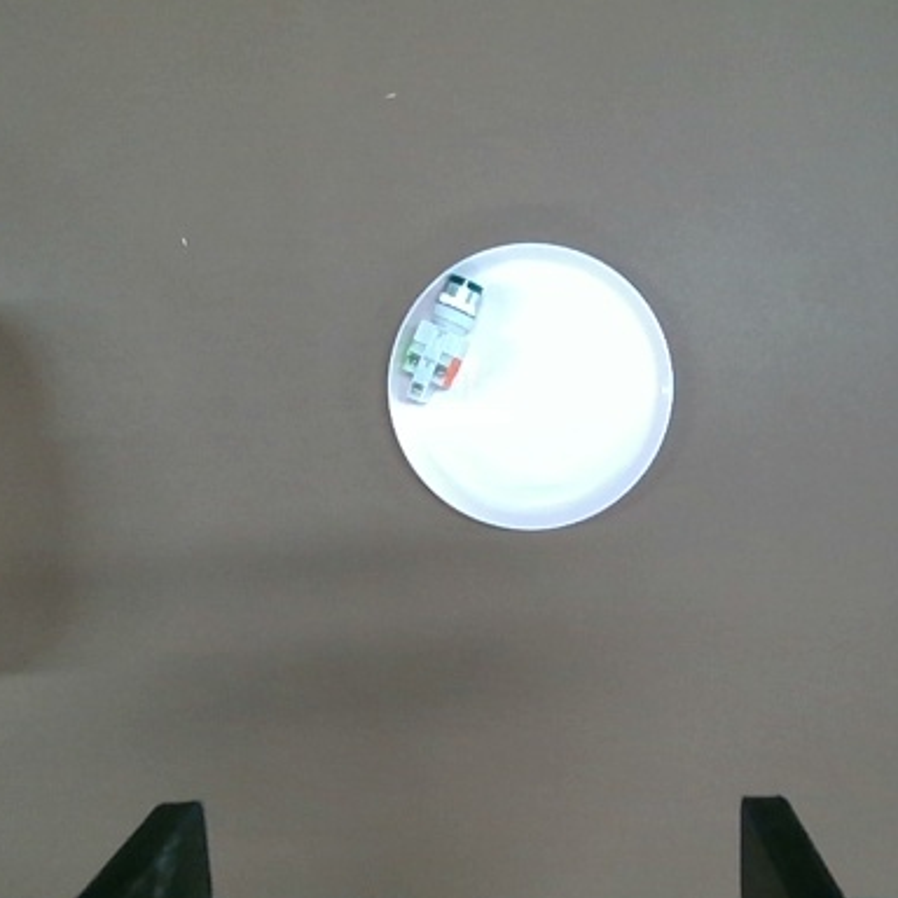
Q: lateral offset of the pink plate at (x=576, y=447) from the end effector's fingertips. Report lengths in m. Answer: Around 0.043 meters right.
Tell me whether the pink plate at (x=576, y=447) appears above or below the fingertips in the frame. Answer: In the frame, the pink plate at (x=576, y=447) is above the fingertips.
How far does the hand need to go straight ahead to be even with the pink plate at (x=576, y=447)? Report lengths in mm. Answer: Close to 443 millimeters.
